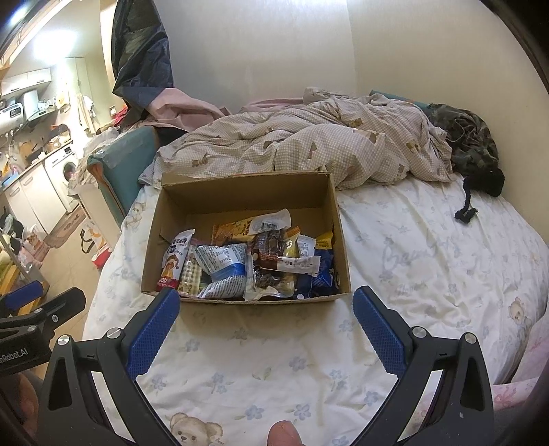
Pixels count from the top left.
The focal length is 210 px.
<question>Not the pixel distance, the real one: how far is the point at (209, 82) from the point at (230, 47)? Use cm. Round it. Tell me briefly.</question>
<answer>Measured in 3D, the distance from the point at (209, 82) to the point at (230, 47) is 35 cm.</answer>
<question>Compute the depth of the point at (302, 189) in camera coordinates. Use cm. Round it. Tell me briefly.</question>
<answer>Along the camera's viewing axis, the point at (302, 189) is 34 cm out.</answer>
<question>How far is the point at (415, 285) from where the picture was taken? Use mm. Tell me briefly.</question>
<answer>From where the picture was taken, the point at (415, 285) is about 277 mm away.</answer>
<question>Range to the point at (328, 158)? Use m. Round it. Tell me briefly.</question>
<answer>The point at (328, 158) sits 0.48 m from the camera.</answer>
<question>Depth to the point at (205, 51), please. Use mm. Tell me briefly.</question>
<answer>In camera coordinates, the point at (205, 51) has a depth of 1174 mm.</answer>
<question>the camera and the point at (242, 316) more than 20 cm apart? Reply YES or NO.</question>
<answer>YES</answer>
